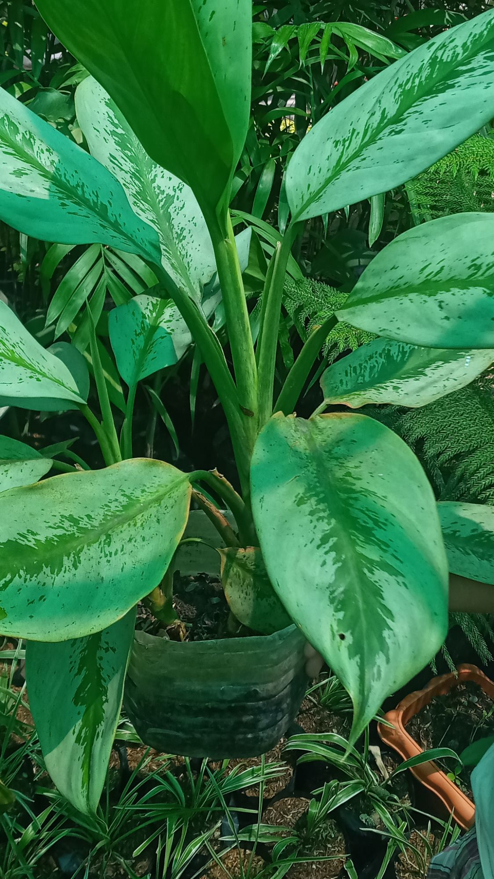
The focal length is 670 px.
The thick plant stalk seen at <238, 328> is how far from the camera? Reply in plain English.

From the viewpoint of this photo, the thick plant stalk seen at <238, 328> is 70.9 centimeters away.

Work out how far the green pot with soil seen at <214, 663> is from the camera's viewpoint. Reply in plain English.

The picture puts the green pot with soil seen at <214, 663> at a depth of 69.6 centimeters.

Which would the camera see as farther away: the surface at <199, 561> or the pot rim seen at <221, 642>? Reply in plain English.

Checking the surface at <199, 561> against the pot rim seen at <221, 642>, the farther from the camera turns out to be the surface at <199, 561>.

